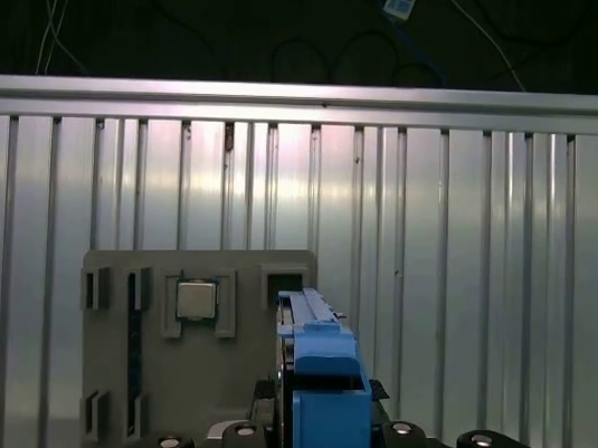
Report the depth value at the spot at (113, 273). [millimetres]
388mm.
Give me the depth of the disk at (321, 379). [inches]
5in.
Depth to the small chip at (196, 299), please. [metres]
0.38m.
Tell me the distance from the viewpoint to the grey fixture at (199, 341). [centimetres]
39cm.
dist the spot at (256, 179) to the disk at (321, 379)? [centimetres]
30cm.
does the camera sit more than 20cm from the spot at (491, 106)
Yes.
